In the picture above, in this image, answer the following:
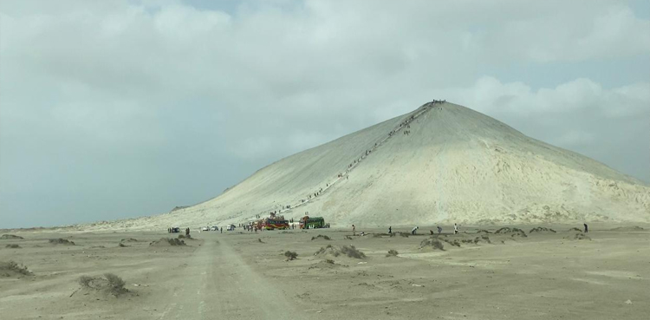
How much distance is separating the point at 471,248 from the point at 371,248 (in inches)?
288

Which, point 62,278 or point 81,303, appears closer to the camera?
point 81,303

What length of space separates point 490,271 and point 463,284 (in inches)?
188

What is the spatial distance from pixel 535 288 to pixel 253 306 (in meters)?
9.06

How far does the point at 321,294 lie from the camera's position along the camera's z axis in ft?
58.2

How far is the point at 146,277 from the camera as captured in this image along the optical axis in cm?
2406

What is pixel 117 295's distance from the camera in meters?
17.2

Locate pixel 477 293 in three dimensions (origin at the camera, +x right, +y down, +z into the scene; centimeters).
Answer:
(450, 395, 1752)

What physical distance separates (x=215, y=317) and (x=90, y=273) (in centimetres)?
1536

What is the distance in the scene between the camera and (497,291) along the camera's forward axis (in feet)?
58.6

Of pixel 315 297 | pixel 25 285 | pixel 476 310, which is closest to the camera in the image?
pixel 476 310

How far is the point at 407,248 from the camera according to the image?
140ft

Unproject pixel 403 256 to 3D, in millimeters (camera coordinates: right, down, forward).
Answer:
(4603, 5645, 34719)

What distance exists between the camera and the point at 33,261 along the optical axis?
115 feet

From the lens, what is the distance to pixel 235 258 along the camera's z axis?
34.8m

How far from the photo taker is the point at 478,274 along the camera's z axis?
22.9 meters

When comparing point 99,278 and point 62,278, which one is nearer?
point 99,278

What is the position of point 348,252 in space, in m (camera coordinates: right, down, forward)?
(1.30, 5.07, 32.34)

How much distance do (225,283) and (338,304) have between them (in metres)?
6.61

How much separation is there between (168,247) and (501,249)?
2620 cm

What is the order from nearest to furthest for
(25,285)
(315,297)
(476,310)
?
(476,310) < (315,297) < (25,285)

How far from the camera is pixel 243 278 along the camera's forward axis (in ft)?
73.8

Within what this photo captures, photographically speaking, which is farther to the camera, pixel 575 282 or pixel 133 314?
pixel 575 282
